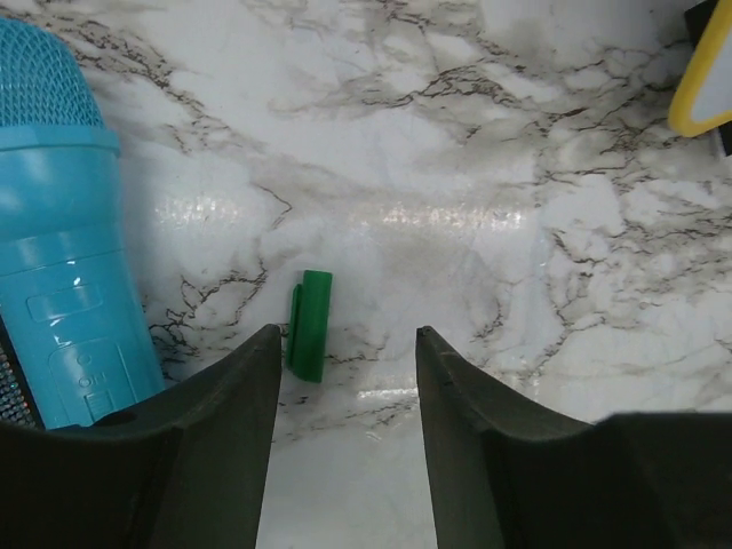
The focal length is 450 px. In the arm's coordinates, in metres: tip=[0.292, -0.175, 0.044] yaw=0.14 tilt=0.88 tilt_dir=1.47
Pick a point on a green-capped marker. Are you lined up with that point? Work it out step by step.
Green-capped marker: pixel (311, 296)
Where the gripper would land if lowered straight down: (332, 325)
Error right in the image ≈ -0.009 m
Error up in the image ≈ 0.012 m
Image right, in the arm's axes = (cos(yaw), sin(yaw)) = (cos(0.14), sin(0.14)) = (0.990, 0.140)
Image up, in the arm's axes = (-sin(yaw), cos(yaw)) = (-0.140, 0.990)
Move = error right × image right + error up × image up = -0.009 × (0.990, 0.140) + 0.012 × (-0.140, 0.990) = (-0.011, 0.011) m
New position = tip + move = (0.292, -0.175) + (-0.011, 0.011) = (0.281, -0.164) m
Distance to move = √((-0.011)² + 0.011²) = 0.016 m
Lined up (within 0.02 m)? 0.016 < 0.02, so yes
